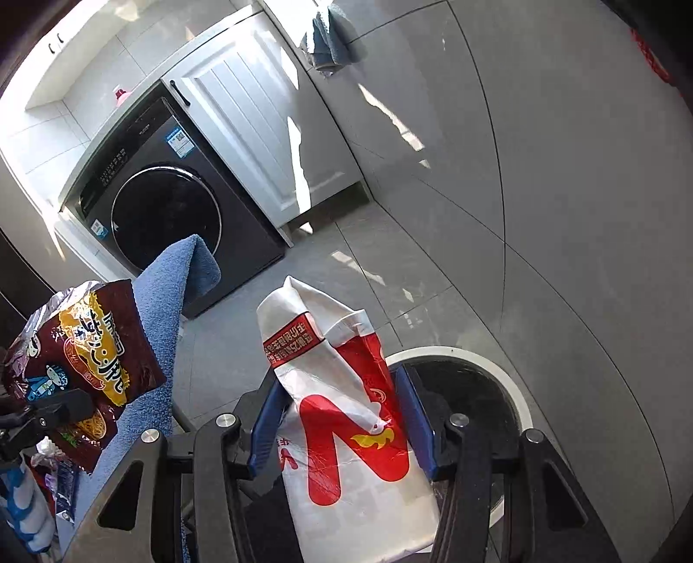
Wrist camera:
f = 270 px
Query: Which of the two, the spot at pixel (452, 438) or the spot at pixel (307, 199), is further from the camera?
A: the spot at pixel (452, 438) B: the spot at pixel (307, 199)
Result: B
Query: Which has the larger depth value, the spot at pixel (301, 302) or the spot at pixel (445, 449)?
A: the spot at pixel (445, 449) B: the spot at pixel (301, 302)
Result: B
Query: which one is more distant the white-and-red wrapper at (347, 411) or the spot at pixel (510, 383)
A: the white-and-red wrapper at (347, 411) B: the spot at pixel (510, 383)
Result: B
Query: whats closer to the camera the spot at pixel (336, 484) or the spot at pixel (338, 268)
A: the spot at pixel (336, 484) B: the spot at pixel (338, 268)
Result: A
